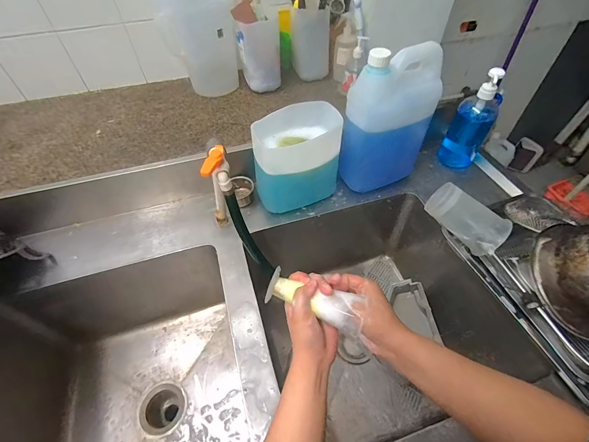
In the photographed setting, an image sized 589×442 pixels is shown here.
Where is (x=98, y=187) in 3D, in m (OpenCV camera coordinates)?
(-0.481, -0.083, 0.737)

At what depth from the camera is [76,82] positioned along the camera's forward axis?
3.451 ft

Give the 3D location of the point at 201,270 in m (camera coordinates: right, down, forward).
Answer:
(-0.235, 0.125, 0.761)

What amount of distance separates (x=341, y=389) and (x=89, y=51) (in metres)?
1.294

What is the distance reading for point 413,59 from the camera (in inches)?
22.74

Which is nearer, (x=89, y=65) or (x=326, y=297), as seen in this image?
(x=326, y=297)

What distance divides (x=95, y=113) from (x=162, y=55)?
0.307m

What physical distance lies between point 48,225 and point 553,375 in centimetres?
106.4

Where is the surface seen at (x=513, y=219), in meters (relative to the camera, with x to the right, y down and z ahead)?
(0.456, -0.004, 0.627)

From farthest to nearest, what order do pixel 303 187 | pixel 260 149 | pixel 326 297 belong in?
pixel 303 187
pixel 260 149
pixel 326 297

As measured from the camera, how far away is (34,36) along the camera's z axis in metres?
0.938

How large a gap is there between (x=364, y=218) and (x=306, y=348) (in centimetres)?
73.1

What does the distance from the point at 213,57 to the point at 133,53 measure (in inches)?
11.43

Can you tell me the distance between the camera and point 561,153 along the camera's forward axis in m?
2.054

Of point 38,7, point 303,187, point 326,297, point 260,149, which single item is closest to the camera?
point 326,297

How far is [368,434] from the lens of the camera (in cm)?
70.7

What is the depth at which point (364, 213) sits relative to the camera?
1.032m

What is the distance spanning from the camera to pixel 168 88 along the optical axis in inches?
43.26

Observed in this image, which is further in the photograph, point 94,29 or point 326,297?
point 94,29

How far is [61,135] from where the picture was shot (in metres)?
0.924

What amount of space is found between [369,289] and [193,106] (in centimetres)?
90.0

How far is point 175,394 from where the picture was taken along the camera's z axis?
2.520ft

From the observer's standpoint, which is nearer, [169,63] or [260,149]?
[260,149]
